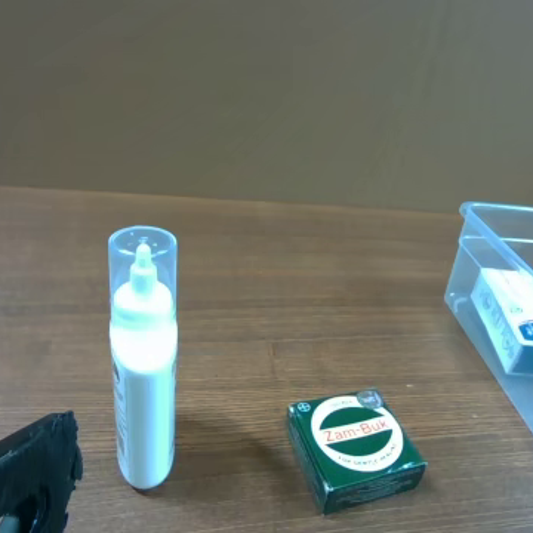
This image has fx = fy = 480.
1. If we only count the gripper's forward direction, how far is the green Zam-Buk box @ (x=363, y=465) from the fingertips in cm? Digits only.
12.1
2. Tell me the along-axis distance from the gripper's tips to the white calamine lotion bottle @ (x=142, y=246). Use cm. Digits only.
11.7
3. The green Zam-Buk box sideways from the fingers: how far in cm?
right 2.8
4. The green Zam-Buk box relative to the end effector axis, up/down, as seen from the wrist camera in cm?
down 14.4
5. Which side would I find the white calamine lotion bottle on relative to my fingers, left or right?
left
